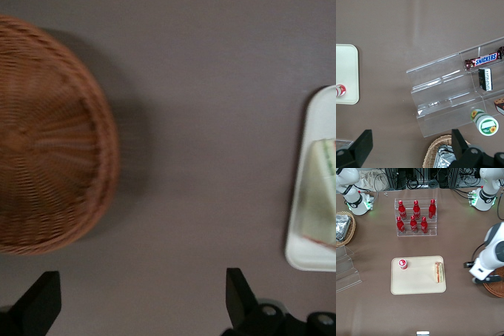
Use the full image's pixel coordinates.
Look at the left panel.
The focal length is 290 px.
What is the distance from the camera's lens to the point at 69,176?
40.2 centimetres

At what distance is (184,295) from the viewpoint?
0.46 m

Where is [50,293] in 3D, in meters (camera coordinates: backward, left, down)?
(-0.135, 0.054, 0.058)

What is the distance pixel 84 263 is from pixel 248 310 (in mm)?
396

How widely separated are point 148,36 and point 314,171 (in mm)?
274

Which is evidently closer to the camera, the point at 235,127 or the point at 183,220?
the point at 235,127

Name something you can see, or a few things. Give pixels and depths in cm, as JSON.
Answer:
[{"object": "bare worktop", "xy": [206, 101], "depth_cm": 37.2}, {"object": "basket", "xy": [18, 133], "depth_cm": 39.1}]

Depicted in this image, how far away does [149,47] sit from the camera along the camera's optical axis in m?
0.36

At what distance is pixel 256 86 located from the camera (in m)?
0.36

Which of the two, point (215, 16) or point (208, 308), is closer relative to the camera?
point (215, 16)

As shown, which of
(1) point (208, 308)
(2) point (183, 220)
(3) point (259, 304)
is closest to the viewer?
(3) point (259, 304)

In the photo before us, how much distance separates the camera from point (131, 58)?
366mm

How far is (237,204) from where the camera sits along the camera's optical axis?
40.8cm

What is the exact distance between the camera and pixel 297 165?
1.261ft

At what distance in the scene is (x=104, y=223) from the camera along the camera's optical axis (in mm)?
435

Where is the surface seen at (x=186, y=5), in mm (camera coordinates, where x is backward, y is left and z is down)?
(-344, -22, -195)

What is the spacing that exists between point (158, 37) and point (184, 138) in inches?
5.14

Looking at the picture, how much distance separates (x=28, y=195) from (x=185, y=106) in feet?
0.83
